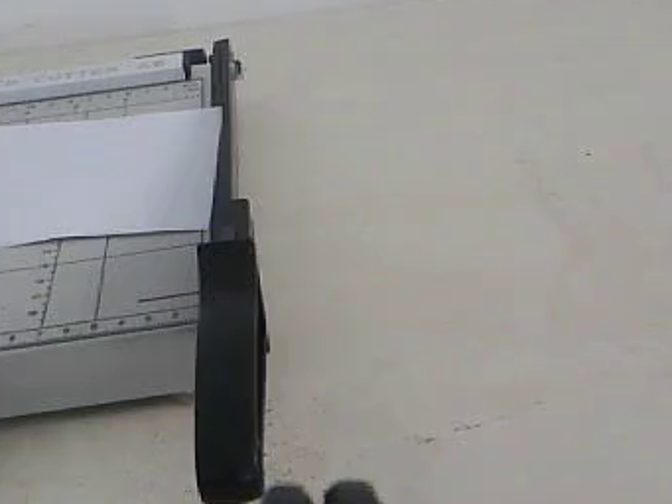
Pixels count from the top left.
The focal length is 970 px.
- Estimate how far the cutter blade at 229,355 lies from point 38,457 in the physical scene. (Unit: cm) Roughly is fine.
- About 12 cm apart.
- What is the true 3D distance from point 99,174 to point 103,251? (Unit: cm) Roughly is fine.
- About 6 cm, straight-line.
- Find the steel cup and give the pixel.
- I don't see any steel cup in this image.
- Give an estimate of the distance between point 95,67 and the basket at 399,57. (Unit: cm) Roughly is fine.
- I don't see any basket in this image.
